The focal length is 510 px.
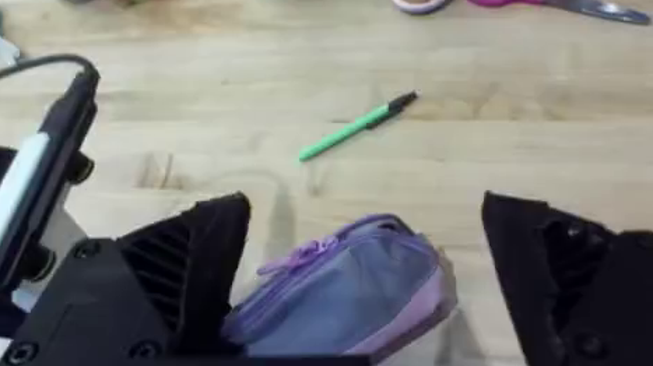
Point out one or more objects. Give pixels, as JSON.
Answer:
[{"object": "bag", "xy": [348, 292]}]

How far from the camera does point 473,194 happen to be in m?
0.484

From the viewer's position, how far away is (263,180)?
576mm

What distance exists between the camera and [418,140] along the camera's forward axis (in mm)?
526

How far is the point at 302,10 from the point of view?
0.655m

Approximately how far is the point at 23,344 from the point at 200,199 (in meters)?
0.488

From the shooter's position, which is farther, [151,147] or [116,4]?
[116,4]

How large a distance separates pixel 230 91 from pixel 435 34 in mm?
261

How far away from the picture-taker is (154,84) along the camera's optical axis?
69.7 cm

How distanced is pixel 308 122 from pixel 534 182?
255 mm

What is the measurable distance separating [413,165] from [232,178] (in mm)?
209

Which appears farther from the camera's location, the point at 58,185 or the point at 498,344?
the point at 498,344

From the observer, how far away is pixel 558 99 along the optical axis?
0.488 meters

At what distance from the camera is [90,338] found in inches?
4.50

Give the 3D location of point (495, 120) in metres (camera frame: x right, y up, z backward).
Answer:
(0.170, 0.063, -0.503)

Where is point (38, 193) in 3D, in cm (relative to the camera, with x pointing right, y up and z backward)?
(-16.3, -0.6, -30.3)

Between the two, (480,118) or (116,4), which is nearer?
(480,118)

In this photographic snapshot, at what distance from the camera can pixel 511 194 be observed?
18.53 inches
